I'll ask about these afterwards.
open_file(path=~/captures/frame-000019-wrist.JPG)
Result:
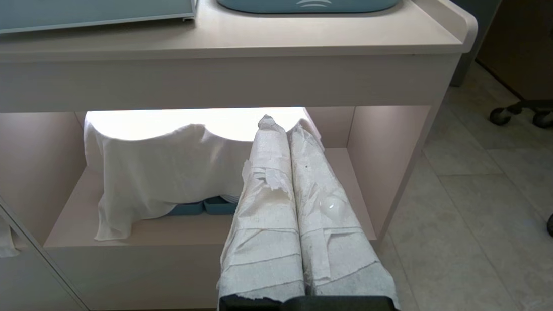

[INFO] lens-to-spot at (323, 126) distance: 105.2 cm.
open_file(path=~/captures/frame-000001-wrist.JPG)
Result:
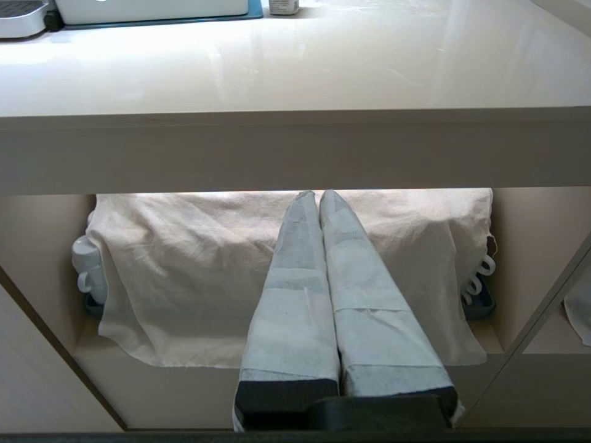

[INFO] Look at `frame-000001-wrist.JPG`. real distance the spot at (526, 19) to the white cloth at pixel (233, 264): 59.6 cm.
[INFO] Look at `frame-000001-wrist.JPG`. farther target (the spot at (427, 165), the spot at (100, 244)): The spot at (100, 244).
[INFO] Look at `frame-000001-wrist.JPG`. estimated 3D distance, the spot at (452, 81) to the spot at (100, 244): 61.6 cm.
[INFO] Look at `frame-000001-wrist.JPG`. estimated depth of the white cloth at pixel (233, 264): 72.4 cm.
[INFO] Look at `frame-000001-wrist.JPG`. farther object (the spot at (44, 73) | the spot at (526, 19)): The spot at (526, 19).
